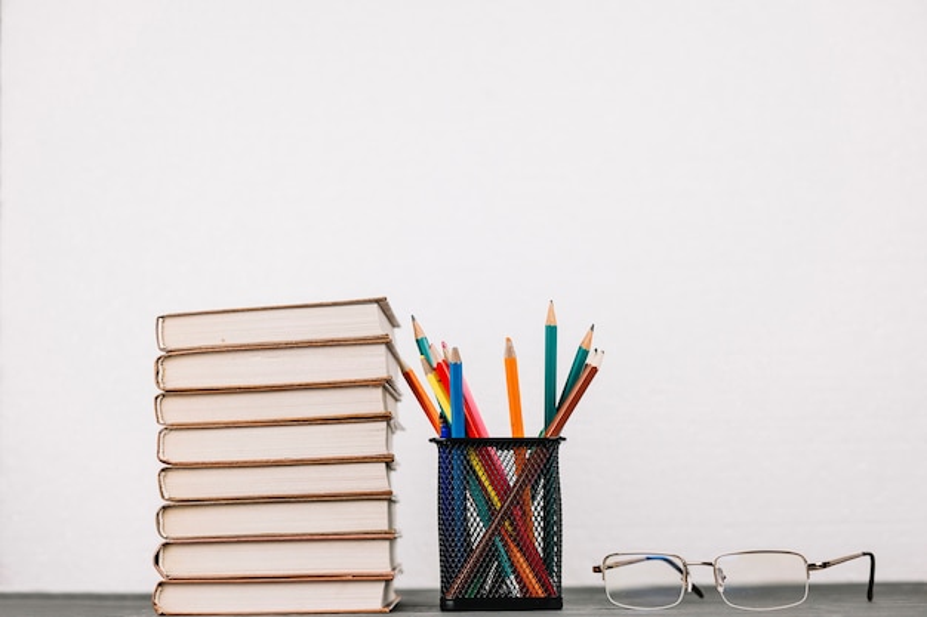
The longest visible dimension of the eyeglasses at (729,574) is 0.164 metres.
The pencil holder at (499,524) measures 0.071 metres across.
Width-wise, the pencil at (550,366) comes in at 0.007 metres.
